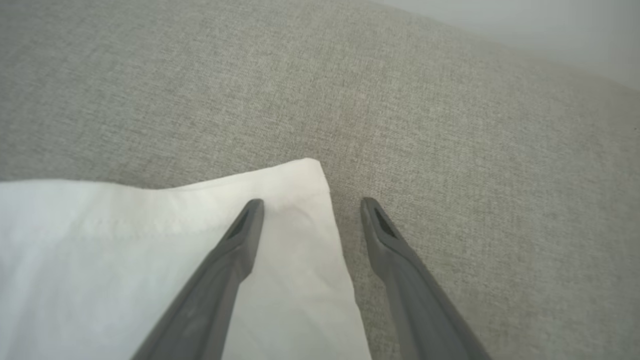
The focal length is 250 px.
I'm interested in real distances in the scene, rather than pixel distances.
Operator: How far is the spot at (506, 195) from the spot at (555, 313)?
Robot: Around 5.5 cm
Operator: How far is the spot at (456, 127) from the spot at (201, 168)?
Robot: Around 13.0 cm
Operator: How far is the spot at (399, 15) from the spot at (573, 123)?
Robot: Around 12.7 cm
